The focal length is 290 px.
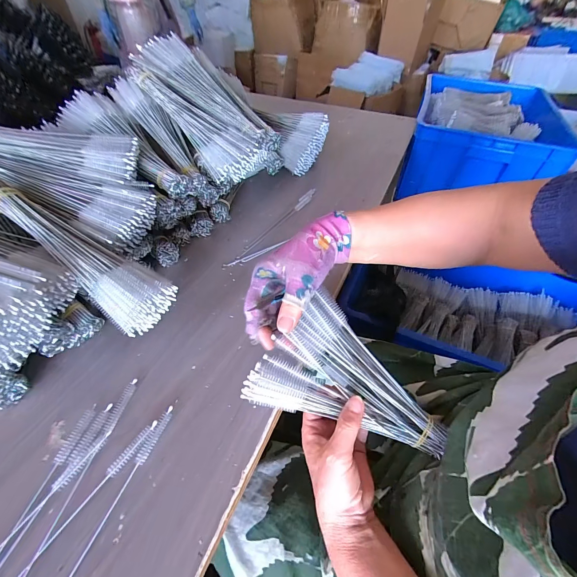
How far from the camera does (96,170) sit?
1.269 ft

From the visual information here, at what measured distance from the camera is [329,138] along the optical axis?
83.5cm

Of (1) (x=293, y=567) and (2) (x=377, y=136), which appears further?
(2) (x=377, y=136)

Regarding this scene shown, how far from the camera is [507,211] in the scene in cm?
27.5

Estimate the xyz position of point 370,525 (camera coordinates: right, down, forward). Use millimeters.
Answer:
(74, 214, 266)

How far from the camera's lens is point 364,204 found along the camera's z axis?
0.622 metres

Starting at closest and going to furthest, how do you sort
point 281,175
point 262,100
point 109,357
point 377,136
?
point 109,357 < point 281,175 < point 377,136 < point 262,100

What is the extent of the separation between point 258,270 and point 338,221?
9.9cm

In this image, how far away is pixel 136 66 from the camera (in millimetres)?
483

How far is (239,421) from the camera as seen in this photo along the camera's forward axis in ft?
1.022

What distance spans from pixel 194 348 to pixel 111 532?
182 mm

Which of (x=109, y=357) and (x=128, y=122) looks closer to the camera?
(x=109, y=357)

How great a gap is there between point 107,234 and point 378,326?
52.9 centimetres

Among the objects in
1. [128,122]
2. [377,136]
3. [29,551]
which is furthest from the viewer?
[377,136]

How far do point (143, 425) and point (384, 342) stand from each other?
342mm

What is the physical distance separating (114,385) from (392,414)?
0.310 metres

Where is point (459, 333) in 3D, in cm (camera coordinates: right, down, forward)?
(46.1, 12.1, 79.4)

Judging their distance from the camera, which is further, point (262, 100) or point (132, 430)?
point (262, 100)

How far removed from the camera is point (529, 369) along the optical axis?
22.4cm

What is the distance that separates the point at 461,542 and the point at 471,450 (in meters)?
0.067

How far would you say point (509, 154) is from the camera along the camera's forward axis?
0.754 m

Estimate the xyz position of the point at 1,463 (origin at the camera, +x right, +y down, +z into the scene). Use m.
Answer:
(-0.276, 0.168, 0.283)

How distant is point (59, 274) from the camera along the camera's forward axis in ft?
1.008
